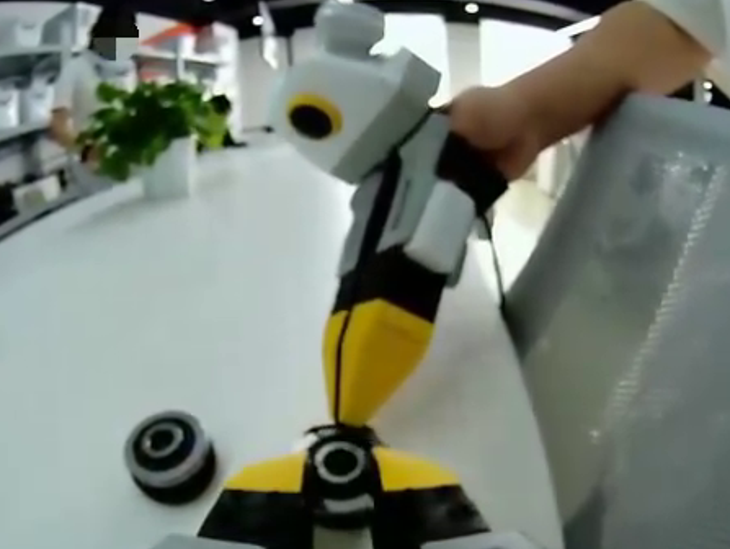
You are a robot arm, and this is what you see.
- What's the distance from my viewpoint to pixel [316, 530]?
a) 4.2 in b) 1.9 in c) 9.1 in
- a
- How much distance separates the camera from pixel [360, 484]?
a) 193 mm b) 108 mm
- b
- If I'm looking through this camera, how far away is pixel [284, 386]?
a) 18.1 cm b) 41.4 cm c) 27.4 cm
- a
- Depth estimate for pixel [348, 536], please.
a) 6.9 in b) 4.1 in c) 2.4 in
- b
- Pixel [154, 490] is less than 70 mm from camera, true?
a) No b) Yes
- a
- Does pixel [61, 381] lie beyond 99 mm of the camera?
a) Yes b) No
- a
